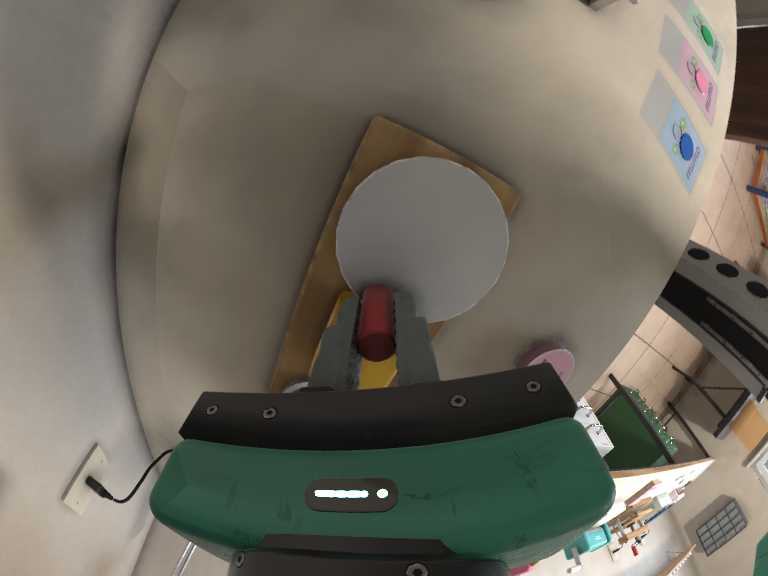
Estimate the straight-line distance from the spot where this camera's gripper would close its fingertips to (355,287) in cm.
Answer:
1.9

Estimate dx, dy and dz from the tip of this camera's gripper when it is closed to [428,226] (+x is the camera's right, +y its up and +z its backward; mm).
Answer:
(27, 45, 11)

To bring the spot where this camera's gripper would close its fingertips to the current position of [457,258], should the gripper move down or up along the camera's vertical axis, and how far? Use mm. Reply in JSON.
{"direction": "up", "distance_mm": 29}

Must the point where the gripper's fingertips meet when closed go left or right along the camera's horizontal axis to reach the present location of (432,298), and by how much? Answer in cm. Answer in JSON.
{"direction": "right", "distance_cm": 3.2}

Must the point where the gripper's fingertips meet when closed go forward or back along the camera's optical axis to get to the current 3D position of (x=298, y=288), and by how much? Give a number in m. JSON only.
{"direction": "forward", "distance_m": 0.081}

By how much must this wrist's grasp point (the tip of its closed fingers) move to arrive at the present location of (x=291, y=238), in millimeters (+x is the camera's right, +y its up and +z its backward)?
(-72, 52, -61)

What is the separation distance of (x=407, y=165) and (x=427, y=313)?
3.46 inches

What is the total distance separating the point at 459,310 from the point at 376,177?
3.67 inches

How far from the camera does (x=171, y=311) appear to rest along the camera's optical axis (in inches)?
10.15

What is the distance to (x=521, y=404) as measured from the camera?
6.2 cm

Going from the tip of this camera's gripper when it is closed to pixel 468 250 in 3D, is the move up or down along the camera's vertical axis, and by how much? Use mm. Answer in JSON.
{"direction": "up", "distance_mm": 33}

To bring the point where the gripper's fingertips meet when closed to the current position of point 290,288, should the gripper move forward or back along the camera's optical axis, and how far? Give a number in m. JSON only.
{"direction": "forward", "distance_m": 0.081}

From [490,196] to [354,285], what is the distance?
92mm

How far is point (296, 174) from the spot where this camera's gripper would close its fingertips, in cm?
12.4

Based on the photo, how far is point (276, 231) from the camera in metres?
0.223

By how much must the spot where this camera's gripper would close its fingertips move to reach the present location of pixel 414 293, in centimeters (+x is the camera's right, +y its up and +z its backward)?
(2.1, 0.9, -0.6)

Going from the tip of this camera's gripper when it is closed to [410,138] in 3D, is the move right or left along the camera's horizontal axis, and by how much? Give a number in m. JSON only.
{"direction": "right", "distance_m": 0.020}

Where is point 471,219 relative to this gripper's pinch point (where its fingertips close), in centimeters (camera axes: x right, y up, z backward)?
(5.1, 5.0, 1.3)

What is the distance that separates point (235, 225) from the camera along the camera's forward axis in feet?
0.722

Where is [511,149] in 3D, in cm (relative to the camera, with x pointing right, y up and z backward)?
(9.9, 10.7, -19.3)
